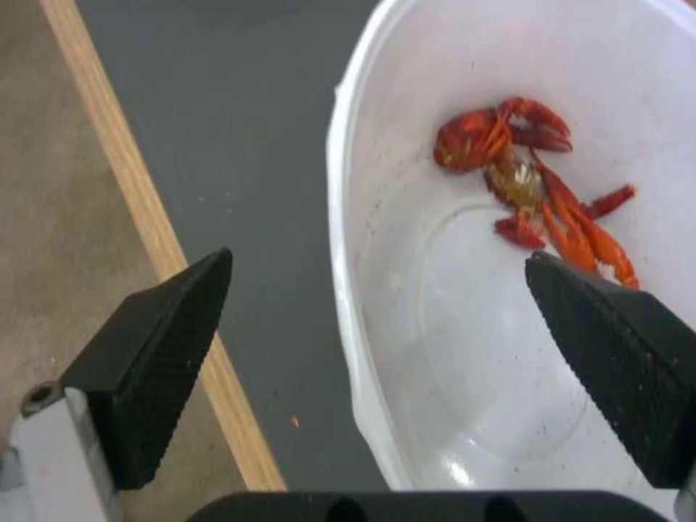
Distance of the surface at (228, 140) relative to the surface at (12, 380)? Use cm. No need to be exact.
About 98 cm.
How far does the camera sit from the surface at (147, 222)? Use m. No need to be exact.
About 0.19 m.
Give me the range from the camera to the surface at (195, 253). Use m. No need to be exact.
About 0.19 m.
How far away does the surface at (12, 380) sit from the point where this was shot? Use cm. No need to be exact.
About 82 cm.
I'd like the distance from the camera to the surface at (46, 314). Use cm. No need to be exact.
About 87 cm.
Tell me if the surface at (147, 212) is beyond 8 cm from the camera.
Yes.
